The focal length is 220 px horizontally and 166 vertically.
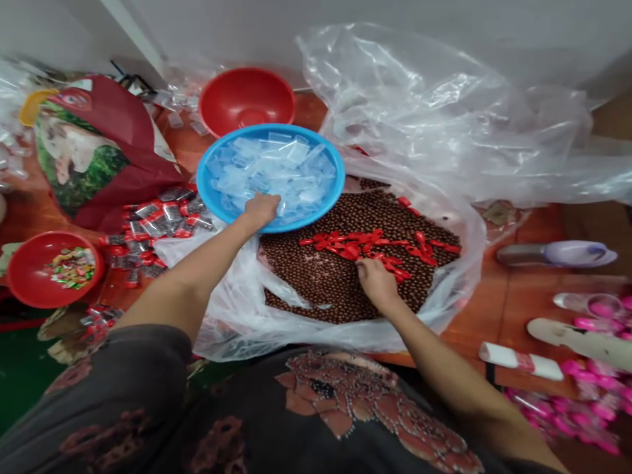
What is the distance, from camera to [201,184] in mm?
471

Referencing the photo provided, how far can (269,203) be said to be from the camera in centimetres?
46.1

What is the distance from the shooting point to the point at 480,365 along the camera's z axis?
565mm

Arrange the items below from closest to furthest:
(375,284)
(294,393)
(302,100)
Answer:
(294,393), (375,284), (302,100)

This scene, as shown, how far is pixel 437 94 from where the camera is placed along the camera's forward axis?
41.8cm

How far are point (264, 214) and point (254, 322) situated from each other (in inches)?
12.61

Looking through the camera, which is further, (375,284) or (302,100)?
(302,100)

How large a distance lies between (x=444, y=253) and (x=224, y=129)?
0.726m

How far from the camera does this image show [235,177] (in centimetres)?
50.8

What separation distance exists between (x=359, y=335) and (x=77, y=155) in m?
0.767

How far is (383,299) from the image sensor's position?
17.21 inches

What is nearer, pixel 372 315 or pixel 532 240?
pixel 372 315

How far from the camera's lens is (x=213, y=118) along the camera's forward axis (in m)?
0.587

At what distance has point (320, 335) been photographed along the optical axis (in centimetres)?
48.1

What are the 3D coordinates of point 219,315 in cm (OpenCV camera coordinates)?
(-22.9, 24.5, 49.5)

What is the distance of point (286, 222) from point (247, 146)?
24.6 cm

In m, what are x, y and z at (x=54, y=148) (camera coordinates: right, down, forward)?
(-0.572, -0.256, 0.430)

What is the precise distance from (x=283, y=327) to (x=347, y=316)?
0.502 feet

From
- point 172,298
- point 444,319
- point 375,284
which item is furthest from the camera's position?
point 444,319

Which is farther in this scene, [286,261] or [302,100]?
[302,100]

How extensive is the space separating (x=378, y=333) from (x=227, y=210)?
0.510 m

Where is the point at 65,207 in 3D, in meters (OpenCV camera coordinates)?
(-0.607, -0.095, 0.474)

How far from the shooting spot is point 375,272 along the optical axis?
0.469m
